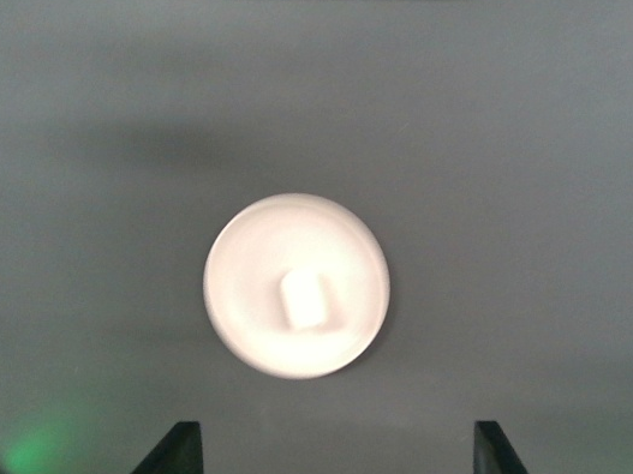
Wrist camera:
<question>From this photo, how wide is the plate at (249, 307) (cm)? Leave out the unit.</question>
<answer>19.7</answer>
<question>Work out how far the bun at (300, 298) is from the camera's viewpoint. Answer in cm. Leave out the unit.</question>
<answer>47.8</answer>
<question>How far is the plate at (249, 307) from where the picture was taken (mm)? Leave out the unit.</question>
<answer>519</answer>
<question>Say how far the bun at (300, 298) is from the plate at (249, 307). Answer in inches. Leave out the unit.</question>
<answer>3.0</answer>
